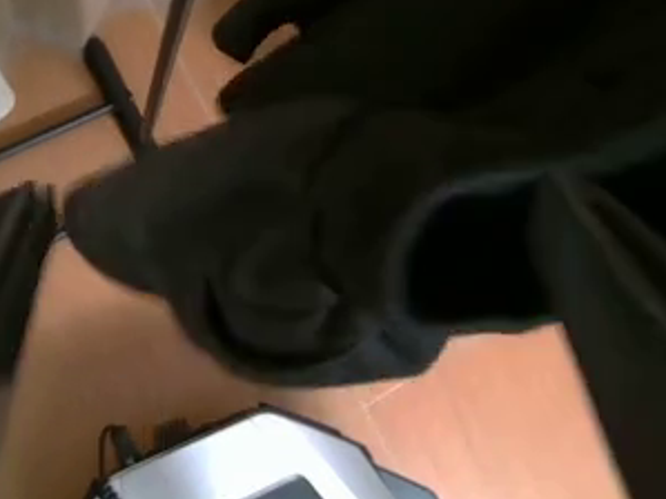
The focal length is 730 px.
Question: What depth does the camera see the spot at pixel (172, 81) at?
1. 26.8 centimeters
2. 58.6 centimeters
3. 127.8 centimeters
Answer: 3

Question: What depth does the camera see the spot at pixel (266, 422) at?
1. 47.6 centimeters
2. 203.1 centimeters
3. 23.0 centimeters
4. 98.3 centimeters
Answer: 4

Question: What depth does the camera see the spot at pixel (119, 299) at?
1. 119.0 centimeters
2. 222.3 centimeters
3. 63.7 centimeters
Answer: 1

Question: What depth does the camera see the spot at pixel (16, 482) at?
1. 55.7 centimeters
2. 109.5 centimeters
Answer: 2

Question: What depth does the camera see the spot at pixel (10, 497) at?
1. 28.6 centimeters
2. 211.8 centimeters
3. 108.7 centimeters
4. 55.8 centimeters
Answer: 3

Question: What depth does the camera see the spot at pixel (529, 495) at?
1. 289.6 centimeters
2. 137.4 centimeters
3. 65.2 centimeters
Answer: 2

